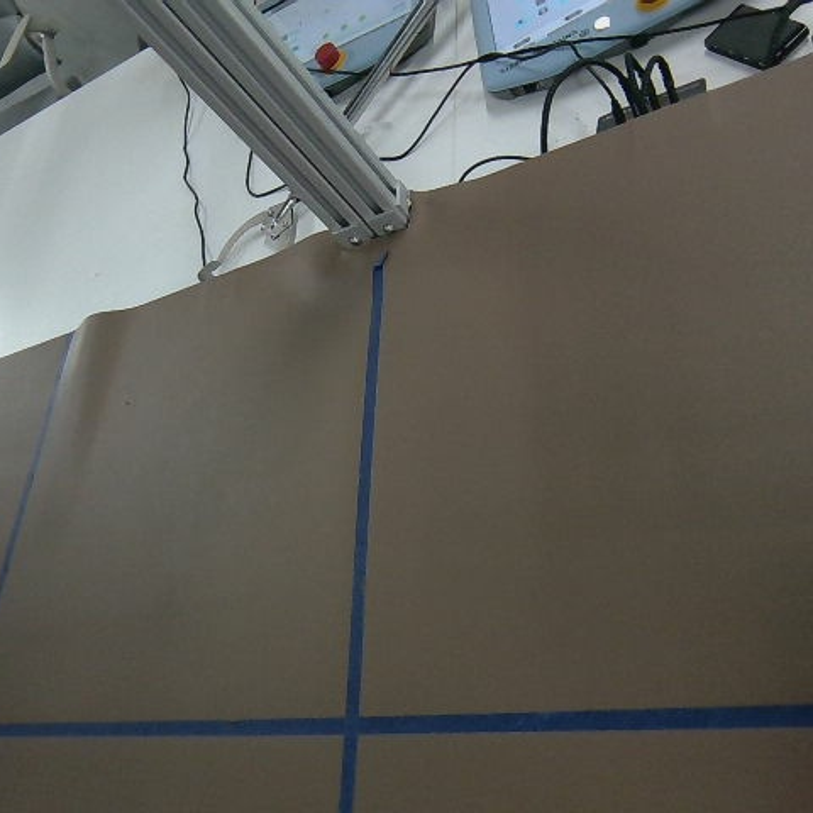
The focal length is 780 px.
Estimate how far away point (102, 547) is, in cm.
66.2
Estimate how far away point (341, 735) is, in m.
0.471
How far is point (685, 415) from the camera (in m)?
0.445
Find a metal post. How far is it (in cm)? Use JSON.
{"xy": [288, 126], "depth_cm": 54.1}
